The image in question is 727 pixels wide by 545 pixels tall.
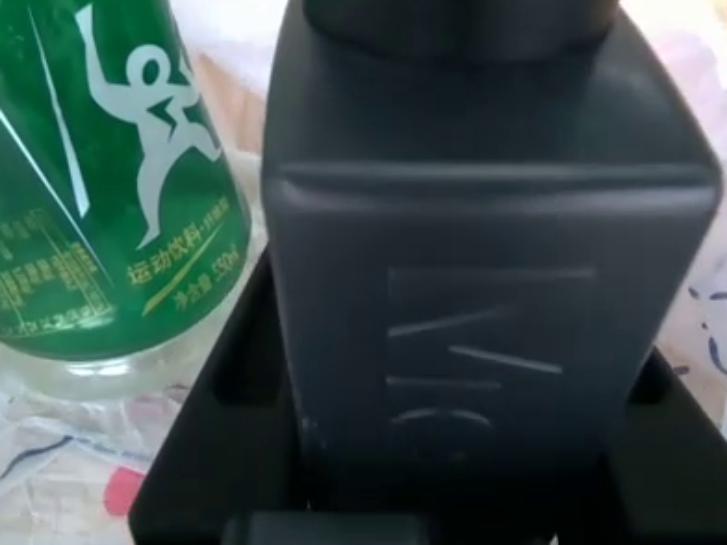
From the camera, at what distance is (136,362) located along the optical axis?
0.483 ft

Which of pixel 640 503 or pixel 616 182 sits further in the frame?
pixel 640 503

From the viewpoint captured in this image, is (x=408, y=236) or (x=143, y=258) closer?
(x=408, y=236)

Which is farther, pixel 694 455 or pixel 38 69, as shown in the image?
pixel 38 69

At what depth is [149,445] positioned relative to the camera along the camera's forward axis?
0.141 m

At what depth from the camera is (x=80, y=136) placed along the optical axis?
0.349 ft

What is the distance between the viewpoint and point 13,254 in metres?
0.119

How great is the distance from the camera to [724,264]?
0.146 metres

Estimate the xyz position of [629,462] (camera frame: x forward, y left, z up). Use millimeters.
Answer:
(73, -32, -23)

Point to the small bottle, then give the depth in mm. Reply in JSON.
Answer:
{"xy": [479, 267], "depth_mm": 53}

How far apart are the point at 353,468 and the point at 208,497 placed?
0.017 metres

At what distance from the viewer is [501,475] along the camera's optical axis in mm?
74

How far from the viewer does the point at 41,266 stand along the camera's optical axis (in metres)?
0.121

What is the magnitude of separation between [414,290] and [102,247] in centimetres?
8.7

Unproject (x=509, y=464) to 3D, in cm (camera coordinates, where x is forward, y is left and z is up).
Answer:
(7.2, -1.7, -2.3)

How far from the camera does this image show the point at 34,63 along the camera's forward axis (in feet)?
0.315

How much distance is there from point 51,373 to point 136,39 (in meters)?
0.084

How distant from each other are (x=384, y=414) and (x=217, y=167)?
9.1cm
